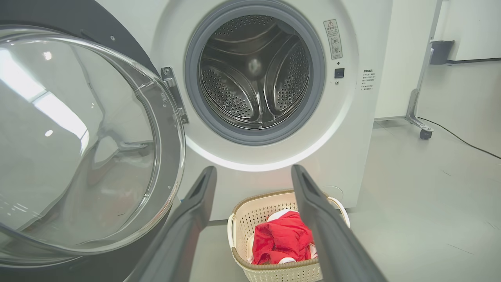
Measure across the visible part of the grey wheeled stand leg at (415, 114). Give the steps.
True size ≈ 24.1 cm
Edge pixels: (409, 99), (425, 139)
Apparent size = sqrt((425 - 409)^2 + (139 - 99)^2) = 43 px
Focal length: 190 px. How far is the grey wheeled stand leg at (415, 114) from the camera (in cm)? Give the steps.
Distance = focal length * true size / apparent size = 190 * 24.1 / 43 = 106.5 cm
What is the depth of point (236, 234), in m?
0.492
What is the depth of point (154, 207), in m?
0.316
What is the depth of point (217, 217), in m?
0.633
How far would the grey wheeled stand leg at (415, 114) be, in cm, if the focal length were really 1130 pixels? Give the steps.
Distance = focal length * true size / apparent size = 1130 * 24.1 / 43 = 633.3 cm
